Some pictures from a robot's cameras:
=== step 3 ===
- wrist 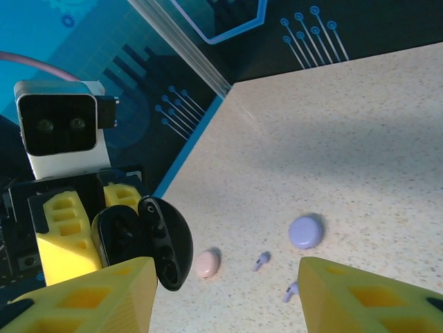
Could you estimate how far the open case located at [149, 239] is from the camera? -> 13.6 centimetres
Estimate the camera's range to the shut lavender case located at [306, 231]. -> 38.5 centimetres
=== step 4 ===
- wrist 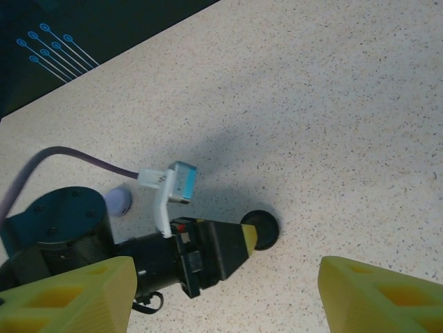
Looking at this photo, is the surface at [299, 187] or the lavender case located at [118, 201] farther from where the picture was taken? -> the lavender case located at [118, 201]
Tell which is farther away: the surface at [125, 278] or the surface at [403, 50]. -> the surface at [403, 50]
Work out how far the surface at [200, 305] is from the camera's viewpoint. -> 34.7 centimetres
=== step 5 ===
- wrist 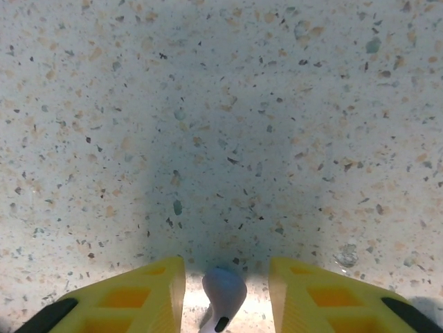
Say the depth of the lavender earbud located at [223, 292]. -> 9.2 centimetres
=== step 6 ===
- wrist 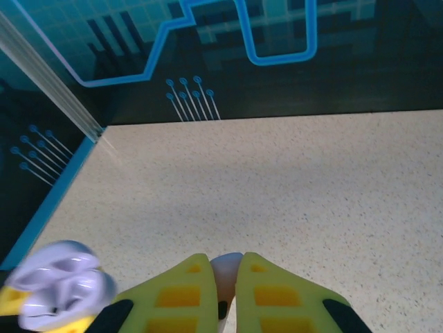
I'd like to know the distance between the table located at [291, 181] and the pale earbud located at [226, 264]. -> 47.5 centimetres
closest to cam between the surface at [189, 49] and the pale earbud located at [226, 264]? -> the pale earbud located at [226, 264]
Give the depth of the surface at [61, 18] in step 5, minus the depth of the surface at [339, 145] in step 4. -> -25.0 centimetres
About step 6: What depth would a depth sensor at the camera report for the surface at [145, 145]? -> 73.2 centimetres
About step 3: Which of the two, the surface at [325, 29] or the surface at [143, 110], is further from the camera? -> the surface at [143, 110]
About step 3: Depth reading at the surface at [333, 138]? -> 47.0 centimetres
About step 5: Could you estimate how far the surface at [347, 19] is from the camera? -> 8.6 centimetres
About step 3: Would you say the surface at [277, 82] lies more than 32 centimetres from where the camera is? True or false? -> true
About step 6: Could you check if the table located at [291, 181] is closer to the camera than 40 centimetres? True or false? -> false
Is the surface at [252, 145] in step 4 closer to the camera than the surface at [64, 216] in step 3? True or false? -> false
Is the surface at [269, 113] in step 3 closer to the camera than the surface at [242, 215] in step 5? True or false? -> false
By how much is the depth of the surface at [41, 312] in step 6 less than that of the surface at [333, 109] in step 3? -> 36.6 centimetres
